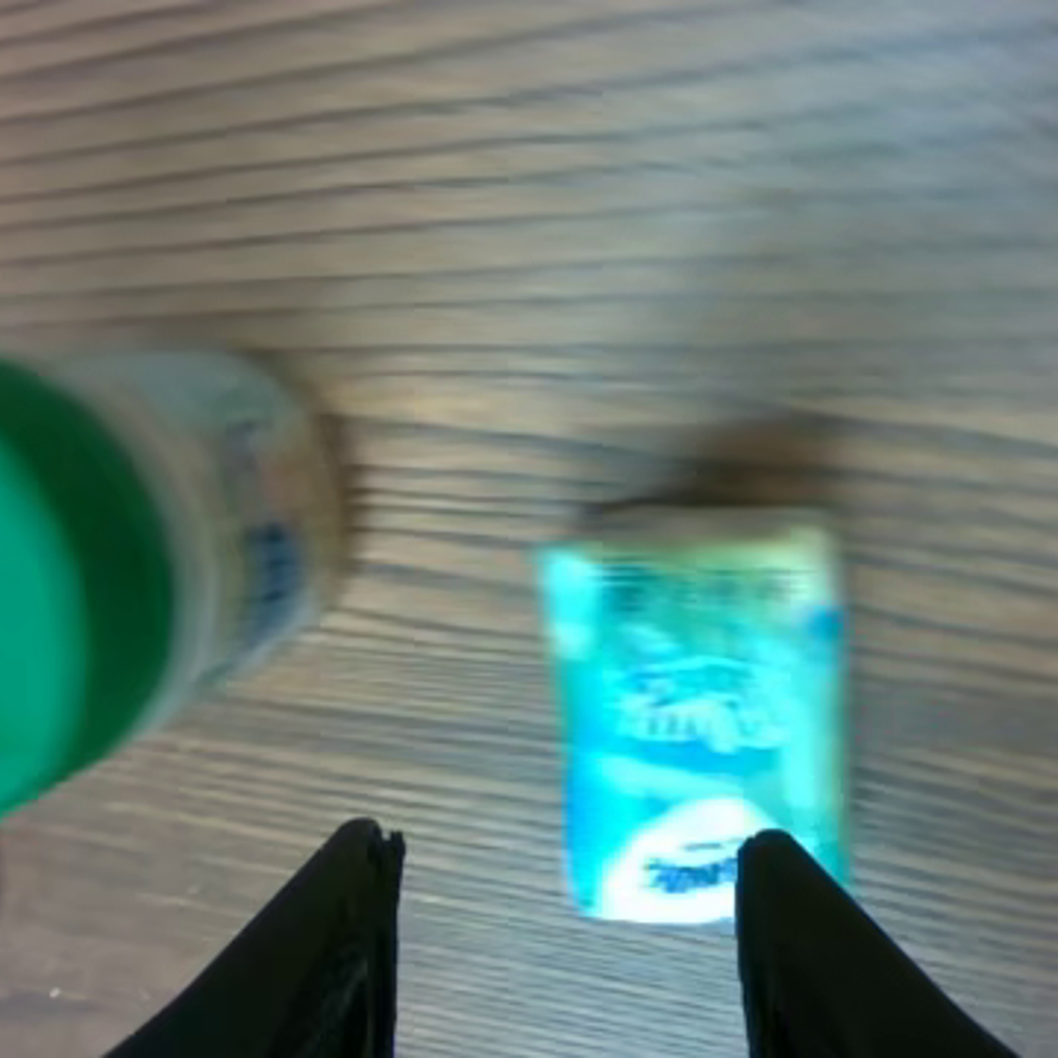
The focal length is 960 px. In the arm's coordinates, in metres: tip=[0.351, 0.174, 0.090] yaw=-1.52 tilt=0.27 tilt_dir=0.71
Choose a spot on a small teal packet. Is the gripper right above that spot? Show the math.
Small teal packet: at (692, 592)
Spot straight below the gripper: (660, 651)
Gap right in the picture ≈ 0.006 m
Gap up in the picture ≈ 0.010 m
Picture right, in the arm's axes = (cos(yaw), sin(yaw)) = (cos(-1.52), sin(-1.52)) = (0.051, -0.999)
Picture up, in the arm's axes = (-sin(yaw), cos(yaw)) = (0.999, 0.051)
Move = gap right × picture right + gap up × picture up = 0.006 × (0.051, -0.999) + 0.010 × (0.999, 0.051) = (0.010, -0.005) m
Goal = tip + move = (0.351, 0.174) + (0.010, -0.005) = (0.361, 0.169) m
Distance to move = √(0.010² + (-0.005)²) = 0.011 m
Lined up (within 0.02 m)? 0.011 < 0.02, so yes
